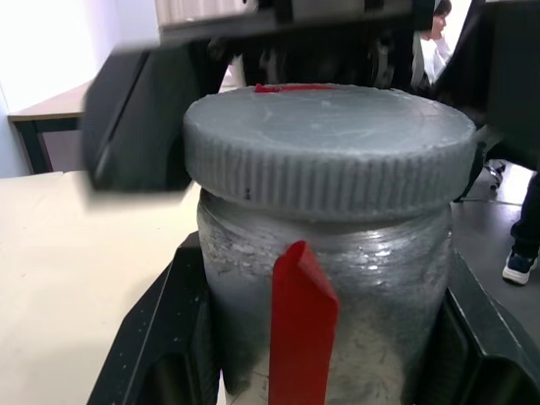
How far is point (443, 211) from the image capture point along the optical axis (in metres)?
0.06

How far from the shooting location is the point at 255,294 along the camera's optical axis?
0.201 ft

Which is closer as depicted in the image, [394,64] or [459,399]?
[459,399]

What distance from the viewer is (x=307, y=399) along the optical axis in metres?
0.06

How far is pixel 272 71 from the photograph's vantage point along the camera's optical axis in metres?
0.11

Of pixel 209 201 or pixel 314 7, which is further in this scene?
pixel 314 7

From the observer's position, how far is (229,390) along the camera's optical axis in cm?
7.5

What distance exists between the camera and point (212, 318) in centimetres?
6.9

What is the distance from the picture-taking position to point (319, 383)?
6.0cm

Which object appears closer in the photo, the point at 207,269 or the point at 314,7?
the point at 207,269

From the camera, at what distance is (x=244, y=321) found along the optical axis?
0.210 ft

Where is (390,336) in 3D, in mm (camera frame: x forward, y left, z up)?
(61, -19, -22)

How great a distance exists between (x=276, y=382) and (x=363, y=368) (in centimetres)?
1.5

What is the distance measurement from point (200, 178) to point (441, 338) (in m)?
0.05

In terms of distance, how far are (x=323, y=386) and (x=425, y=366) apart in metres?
0.02

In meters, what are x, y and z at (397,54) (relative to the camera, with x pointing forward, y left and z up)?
(0.108, -0.036, 0.042)

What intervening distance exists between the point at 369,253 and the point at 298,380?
2.4 centimetres

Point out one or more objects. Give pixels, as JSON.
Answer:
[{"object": "jar", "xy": [327, 319]}]
